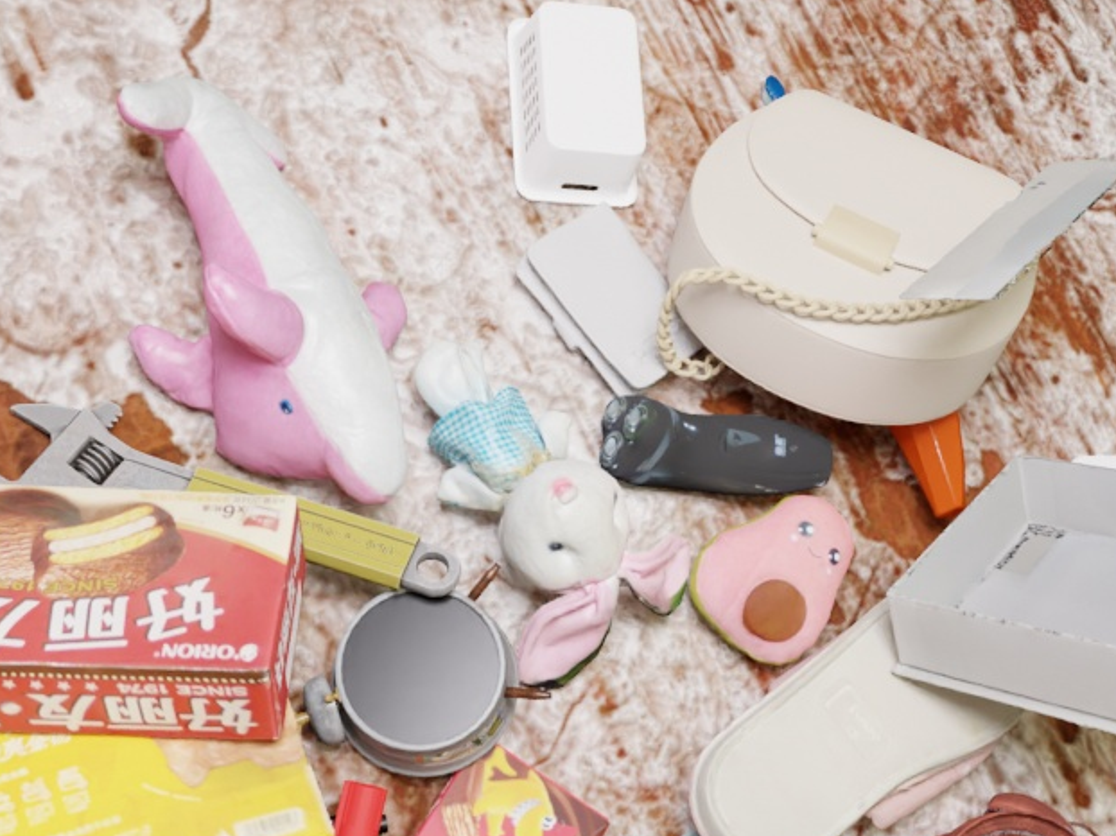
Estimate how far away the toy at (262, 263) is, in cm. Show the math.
Endpoints: (227, 96), (248, 471)
True size: about 20.9 cm
Size in the image = sqrt((248 - 227)^2 + (471 - 96)^2) = 376 px
Focal length: about 1650 px
Distance = focal length * true size / size in the image = 1650 * 20.9 / 376 = 91.7 cm
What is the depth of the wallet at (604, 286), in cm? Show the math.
Endpoints: (552, 230), (662, 379)
True size: about 11.4 cm
Size in the image = sqrt((662 - 552)^2 + (379 - 230)^2) = 185 px
Distance = focal length * true size / size in the image = 1650 * 11.4 / 185 = 101.7 cm
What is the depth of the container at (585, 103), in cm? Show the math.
Endpoints: (573, 3), (582, 204)
True size: about 12.7 cm
Size in the image = sqrt((582 - 573)^2 + (204 - 3)^2) = 201 px
Distance = focal length * true size / size in the image = 1650 * 12.7 / 201 = 104.3 cm
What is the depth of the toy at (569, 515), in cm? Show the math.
Endpoints: (432, 345), (578, 672)
True size: about 20.1 cm
Size in the image = sqrt((578 - 432)^2 + (672 - 345)^2) = 358 px
Distance = focal length * true size / size in the image = 1650 * 20.1 / 358 = 92.6 cm
